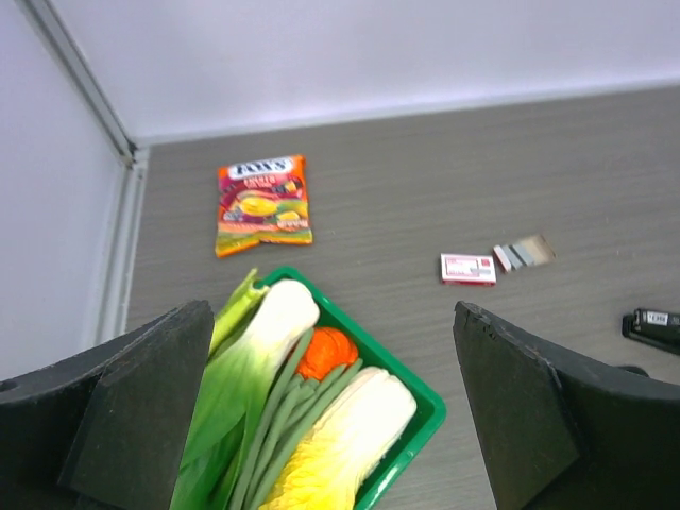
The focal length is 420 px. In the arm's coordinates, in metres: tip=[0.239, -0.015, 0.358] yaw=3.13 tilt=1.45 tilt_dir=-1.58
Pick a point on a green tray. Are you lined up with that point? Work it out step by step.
Green tray: pixel (430, 413)
Going straight down, the gripper lands at: (342, 437)
Gap right in the image ≈ 0.086 m
Gap up in the image ≈ 0.025 m
Image right, in the arm's axes = (cos(yaw), sin(yaw)) = (cos(3.13), sin(3.13)) = (-1.000, 0.012)
Image up, in the arm's axes = (-sin(yaw), cos(yaw)) = (-0.012, -1.000)
Move = gap right · image right + gap up · image up = 0.086 · (-1.000, 0.012) + 0.025 · (-0.012, -1.000) = (-0.086, -0.024) m
New position = tip + move = (0.239, -0.015) + (-0.086, -0.024) = (0.153, -0.039) m
Length of the move = √((-0.086)² + (-0.024)²) = 0.089 m
Lined up (within 0.02 m)? 0.089 ≥ 0.02, so no
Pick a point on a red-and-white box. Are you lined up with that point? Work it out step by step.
Red-and-white box: pixel (469, 270)
Going straight down, the gripper lands at: (342, 437)
Gap right in the image ≈ 0.166 m
Gap up in the image ≈ 0.214 m
Image right, in the arm's axes = (cos(yaw), sin(yaw)) = (cos(3.13), sin(3.13)) = (-1.000, 0.012)
Image up, in the arm's axes = (-sin(yaw), cos(yaw)) = (-0.012, -1.000)
Move = gap right · image right + gap up · image up = 0.166 · (-1.000, 0.012) + 0.214 · (-0.012, -1.000) = (-0.169, -0.212) m
New position = tip + move = (0.239, -0.015) + (-0.169, -0.212) = (0.070, -0.227) m
Length of the move = √((-0.169)² + (-0.212)²) = 0.271 m
Lined up (within 0.02 m)? 0.271 ≥ 0.02, so no
